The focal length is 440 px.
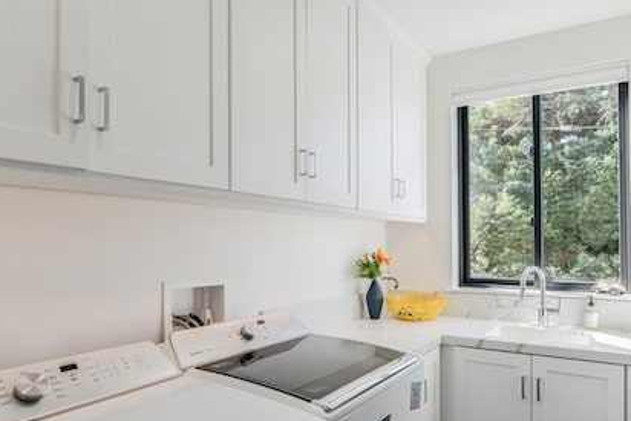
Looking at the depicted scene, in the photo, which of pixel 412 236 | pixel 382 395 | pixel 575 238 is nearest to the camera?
pixel 382 395

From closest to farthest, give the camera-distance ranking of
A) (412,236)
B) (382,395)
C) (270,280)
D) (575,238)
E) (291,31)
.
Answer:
(382,395)
(291,31)
(270,280)
(575,238)
(412,236)

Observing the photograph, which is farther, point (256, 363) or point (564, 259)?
point (564, 259)

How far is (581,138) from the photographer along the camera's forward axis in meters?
2.46

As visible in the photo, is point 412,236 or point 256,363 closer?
point 256,363

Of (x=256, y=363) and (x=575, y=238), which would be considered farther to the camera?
(x=575, y=238)

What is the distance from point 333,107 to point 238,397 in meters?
1.25

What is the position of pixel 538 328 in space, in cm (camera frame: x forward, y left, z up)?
(221, -121, -64)

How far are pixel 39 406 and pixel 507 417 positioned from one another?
6.01 ft

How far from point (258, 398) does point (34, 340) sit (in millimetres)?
652

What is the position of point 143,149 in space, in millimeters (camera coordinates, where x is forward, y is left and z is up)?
(1186, 429, 149)

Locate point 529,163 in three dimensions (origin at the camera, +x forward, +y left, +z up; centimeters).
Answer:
(263, -133, 29)

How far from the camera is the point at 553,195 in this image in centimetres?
252

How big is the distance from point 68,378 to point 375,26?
6.57 ft

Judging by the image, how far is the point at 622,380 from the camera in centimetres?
165

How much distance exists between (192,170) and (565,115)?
226cm

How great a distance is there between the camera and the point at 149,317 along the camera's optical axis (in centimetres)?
154

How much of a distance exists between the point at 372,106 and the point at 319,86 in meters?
0.47

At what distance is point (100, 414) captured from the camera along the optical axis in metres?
1.02

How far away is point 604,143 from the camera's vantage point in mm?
2391

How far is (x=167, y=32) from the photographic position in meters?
1.27

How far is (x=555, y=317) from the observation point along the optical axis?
2278 millimetres

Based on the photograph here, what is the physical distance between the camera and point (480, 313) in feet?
8.31
